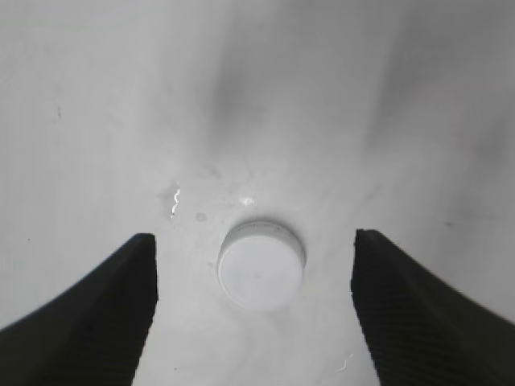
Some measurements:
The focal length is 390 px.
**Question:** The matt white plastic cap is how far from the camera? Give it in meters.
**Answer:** 0.18 m

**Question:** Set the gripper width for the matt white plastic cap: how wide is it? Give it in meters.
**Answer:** 0.04 m

